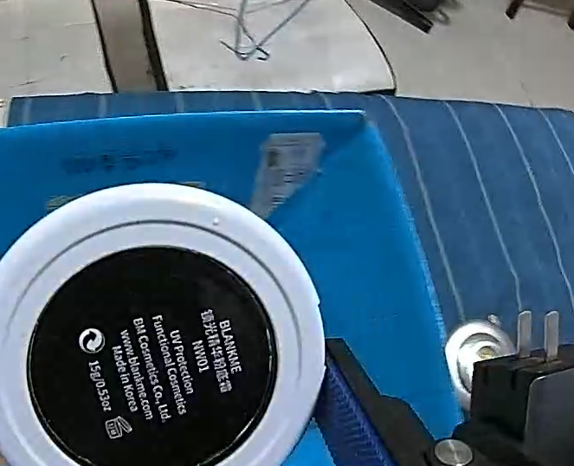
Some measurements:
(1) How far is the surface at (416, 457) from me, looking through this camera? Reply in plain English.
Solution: The scene depth at the surface at (416, 457) is 78 mm.
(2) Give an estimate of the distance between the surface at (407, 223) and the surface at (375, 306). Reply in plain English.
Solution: The real-world distance between the surface at (407, 223) and the surface at (375, 306) is approximately 53 mm.
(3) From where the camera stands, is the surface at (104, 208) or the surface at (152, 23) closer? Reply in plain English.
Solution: Of the surface at (104, 208) and the surface at (152, 23), the shallower in depth is the surface at (104, 208).
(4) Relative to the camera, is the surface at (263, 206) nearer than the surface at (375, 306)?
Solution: Nope.
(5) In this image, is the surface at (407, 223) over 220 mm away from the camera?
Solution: Yep.
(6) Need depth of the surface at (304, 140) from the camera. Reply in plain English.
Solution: Seen from the camera, the surface at (304, 140) lies at a depth of 337 mm.
